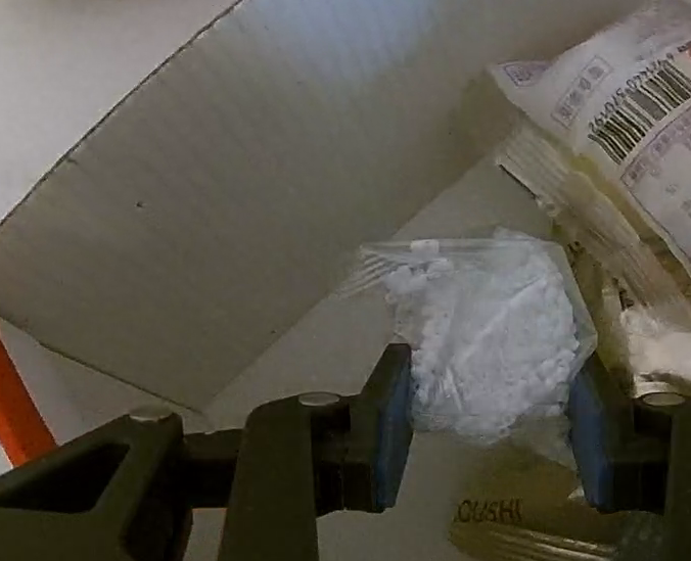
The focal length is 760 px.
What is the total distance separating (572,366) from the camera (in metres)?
0.139

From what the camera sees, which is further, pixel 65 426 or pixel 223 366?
pixel 223 366

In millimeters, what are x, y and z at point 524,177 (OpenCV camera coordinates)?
(42, -24, 175)

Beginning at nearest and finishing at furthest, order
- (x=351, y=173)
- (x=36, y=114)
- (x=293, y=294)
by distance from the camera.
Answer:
(x=351, y=173) < (x=293, y=294) < (x=36, y=114)

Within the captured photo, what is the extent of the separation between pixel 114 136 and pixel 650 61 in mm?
116

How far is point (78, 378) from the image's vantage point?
0.514 feet

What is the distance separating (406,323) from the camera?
0.489ft

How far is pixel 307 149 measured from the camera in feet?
0.555

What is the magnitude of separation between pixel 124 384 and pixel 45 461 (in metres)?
0.097

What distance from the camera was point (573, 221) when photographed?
0.559 feet

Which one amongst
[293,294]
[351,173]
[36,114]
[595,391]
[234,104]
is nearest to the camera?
[595,391]

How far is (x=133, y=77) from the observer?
0.914 ft

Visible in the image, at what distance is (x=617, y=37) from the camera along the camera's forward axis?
0.534ft

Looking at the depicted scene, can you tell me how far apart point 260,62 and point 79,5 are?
0.667 feet

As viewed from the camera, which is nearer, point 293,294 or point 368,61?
point 368,61

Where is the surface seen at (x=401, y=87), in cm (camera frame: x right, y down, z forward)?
(1.2, -4.5, 17.4)

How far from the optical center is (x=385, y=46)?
160 millimetres

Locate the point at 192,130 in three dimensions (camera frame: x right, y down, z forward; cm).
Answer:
(-3.0, -2.8, 14.4)

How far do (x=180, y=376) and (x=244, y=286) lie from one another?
0.033m

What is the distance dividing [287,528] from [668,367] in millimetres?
110

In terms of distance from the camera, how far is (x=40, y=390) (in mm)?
133

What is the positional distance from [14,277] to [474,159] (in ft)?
0.447

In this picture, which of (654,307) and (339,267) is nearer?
(654,307)
